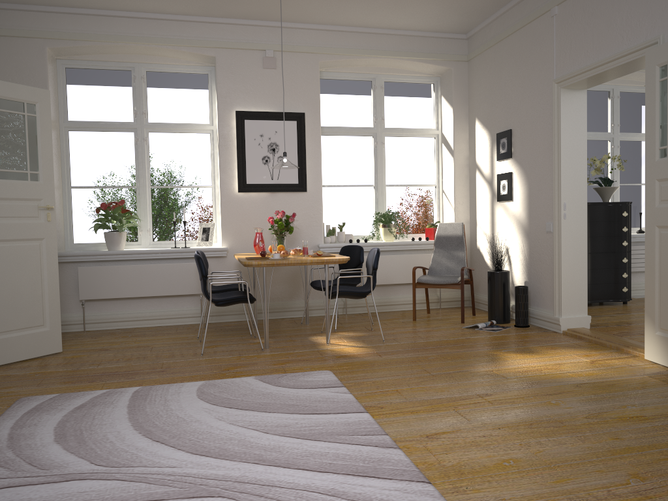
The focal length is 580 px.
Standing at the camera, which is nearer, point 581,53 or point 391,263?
point 581,53

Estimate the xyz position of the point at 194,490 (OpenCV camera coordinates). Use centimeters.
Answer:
(-63, 93, 223)

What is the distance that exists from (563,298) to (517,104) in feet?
6.59

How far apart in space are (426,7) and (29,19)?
391 centimetres

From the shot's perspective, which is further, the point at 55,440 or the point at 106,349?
the point at 106,349

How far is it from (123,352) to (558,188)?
4.01 m

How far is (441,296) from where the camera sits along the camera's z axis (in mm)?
6837

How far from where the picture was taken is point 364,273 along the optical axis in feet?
21.4

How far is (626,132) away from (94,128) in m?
6.73

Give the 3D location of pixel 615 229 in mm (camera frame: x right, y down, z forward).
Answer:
(2987, -253, 6682)

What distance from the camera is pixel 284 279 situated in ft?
20.9

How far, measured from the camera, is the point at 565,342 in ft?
15.7

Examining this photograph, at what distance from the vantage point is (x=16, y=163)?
4502 mm

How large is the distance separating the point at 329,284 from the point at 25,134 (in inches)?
115

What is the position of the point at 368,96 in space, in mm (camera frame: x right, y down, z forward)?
(141, -1857, 6958)

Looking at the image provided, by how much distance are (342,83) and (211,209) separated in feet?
7.05

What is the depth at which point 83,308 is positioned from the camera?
5804mm

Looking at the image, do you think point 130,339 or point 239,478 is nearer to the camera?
point 239,478

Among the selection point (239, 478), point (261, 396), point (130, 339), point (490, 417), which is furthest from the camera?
point (130, 339)

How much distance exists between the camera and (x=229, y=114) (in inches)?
242

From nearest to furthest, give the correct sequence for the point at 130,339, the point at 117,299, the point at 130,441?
the point at 130,441 < the point at 130,339 < the point at 117,299

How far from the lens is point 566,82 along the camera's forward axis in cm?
501

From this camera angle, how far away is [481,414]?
3072mm
